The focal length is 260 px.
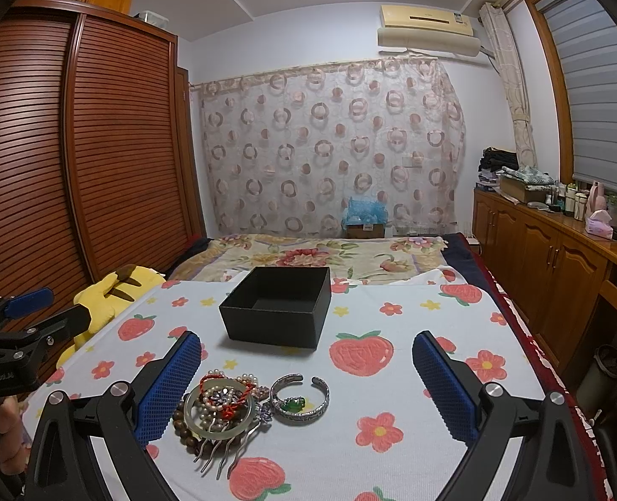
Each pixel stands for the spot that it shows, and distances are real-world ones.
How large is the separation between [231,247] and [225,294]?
3.394 ft

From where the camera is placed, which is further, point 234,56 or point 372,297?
point 234,56

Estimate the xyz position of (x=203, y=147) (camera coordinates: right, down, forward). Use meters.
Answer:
(-0.993, -0.992, 2.205)

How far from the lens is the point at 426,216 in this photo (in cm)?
204.2

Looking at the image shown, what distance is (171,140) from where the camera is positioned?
3.990ft

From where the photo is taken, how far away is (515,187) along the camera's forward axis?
1.255 meters

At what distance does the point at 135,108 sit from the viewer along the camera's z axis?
90.0cm

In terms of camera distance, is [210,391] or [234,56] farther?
[234,56]

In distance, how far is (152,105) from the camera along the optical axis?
1.016 meters

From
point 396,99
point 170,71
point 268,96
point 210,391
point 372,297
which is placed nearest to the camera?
point 210,391

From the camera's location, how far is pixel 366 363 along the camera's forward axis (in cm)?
28.0

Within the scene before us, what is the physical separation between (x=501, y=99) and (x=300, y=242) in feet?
7.156

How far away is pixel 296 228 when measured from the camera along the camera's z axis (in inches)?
91.98

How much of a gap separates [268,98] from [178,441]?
2348 millimetres

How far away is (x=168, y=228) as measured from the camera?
4.040ft

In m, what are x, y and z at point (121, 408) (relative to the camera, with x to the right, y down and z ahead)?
(-0.054, 0.045, 0.050)

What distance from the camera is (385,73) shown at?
1719 millimetres

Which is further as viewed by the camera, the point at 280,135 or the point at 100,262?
the point at 280,135

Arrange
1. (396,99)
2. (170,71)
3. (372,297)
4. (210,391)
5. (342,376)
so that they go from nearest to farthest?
(210,391) → (342,376) → (372,297) → (170,71) → (396,99)

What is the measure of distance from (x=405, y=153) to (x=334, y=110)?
677mm

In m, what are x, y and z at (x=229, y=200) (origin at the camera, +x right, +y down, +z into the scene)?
(-0.745, -0.479, 2.356)

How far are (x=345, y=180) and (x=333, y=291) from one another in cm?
183.2

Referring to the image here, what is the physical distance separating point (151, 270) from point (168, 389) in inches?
33.74
